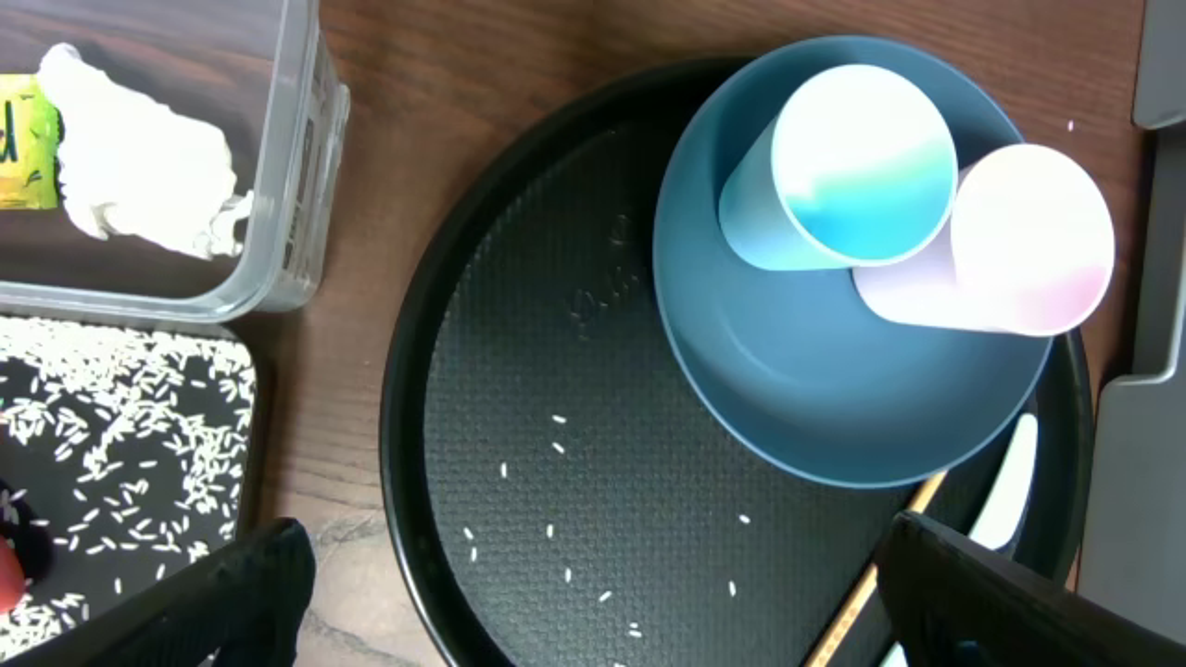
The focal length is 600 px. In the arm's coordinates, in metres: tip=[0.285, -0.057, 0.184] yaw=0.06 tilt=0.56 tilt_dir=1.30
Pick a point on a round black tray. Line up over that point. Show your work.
Round black tray: at (529, 343)
Going straight down, the gripper lands at: (513, 433)
Gap right in the picture: about 0.007 m
Gap up in the picture: about 0.042 m
Picture right, in the arm's axes = (cos(yaw), sin(yaw)) = (cos(0.06), sin(0.06)) = (0.998, 0.060)
Picture up, in the arm's axes = (-sin(yaw), cos(yaw)) = (-0.060, 0.998)
Move = gap right * picture right + gap up * picture up = 0.007 * (0.998, 0.060) + 0.042 * (-0.060, 0.998) = (0.004, 0.042) m
Target = tip + move = (0.285, -0.057) + (0.004, 0.042) = (0.289, -0.015) m
Distance to move = sqrt(0.004^2 + 0.042^2) = 0.042 m
Lined up to begin with (within 0.02 m)? 0.042 >= 0.02, so no
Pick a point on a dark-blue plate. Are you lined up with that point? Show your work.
Dark-blue plate: at (862, 399)
Going straight down, the gripper lands at: (513, 433)
Gap right in the picture: about 0.174 m
Gap up in the picture: about 0.018 m
Picture right, in the arm's axes = (cos(yaw), sin(yaw)) = (cos(0.06), sin(0.06)) = (0.998, 0.060)
Picture up, in the arm's axes = (-sin(yaw), cos(yaw)) = (-0.060, 0.998)
Move = gap right * picture right + gap up * picture up = 0.174 * (0.998, 0.060) + 0.018 * (-0.060, 0.998) = (0.173, 0.028) m
Target = tip + move = (0.285, -0.057) + (0.173, 0.028) = (0.458, -0.029) m
Distance to move = sqrt(0.173^2 + 0.028^2) = 0.175 m
Lined up (within 0.02 m)? 0.175 >= 0.02, so no
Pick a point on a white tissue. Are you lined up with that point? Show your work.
White tissue: at (145, 176)
Going straight down, the gripper lands at: (513, 433)
Gap right in the picture: about -0.147 m
Gap up in the picture: about 0.103 m
Picture right, in the arm's axes = (cos(yaw), sin(yaw)) = (cos(0.06), sin(0.06)) = (0.998, 0.060)
Picture up, in the arm's axes = (-sin(yaw), cos(yaw)) = (-0.060, 0.998)
Move = gap right * picture right + gap up * picture up = -0.147 * (0.998, 0.060) + 0.103 * (-0.060, 0.998) = (-0.153, 0.094) m
Target = tip + move = (0.285, -0.057) + (-0.153, 0.094) = (0.132, 0.037) m
Distance to move = sqrt((-0.153)^2 + 0.094^2) = 0.180 m
Lined up (within 0.02 m)? 0.180 >= 0.02, so no
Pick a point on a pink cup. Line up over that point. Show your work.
Pink cup: at (1010, 275)
Going straight down, the gripper lands at: (513, 433)
Gap right in the picture: about 0.187 m
Gap up in the picture: about 0.069 m
Picture right, in the arm's axes = (cos(yaw), sin(yaw)) = (cos(0.06), sin(0.06)) = (0.998, 0.060)
Picture up, in the arm's axes = (-sin(yaw), cos(yaw)) = (-0.060, 0.998)
Move = gap right * picture right + gap up * picture up = 0.187 * (0.998, 0.060) + 0.069 * (-0.060, 0.998) = (0.182, 0.080) m
Target = tip + move = (0.285, -0.057) + (0.182, 0.080) = (0.467, 0.023) m
Distance to move = sqrt(0.182^2 + 0.080^2) = 0.199 m
Lined up to begin with (within 0.02 m)? 0.199 >= 0.02, so no
